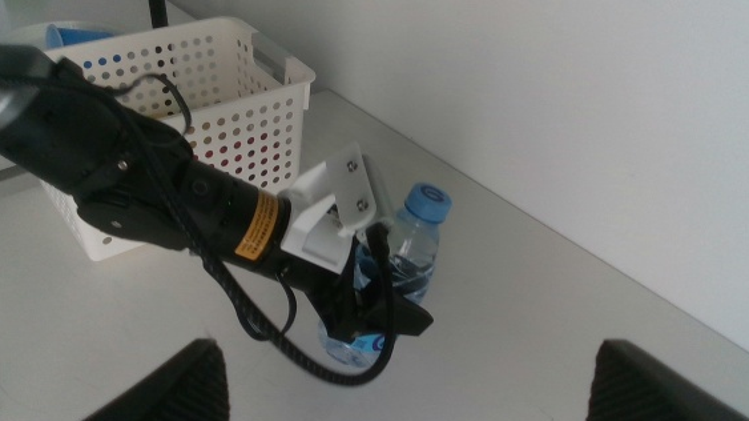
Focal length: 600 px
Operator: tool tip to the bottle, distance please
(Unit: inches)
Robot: ~12.4 in
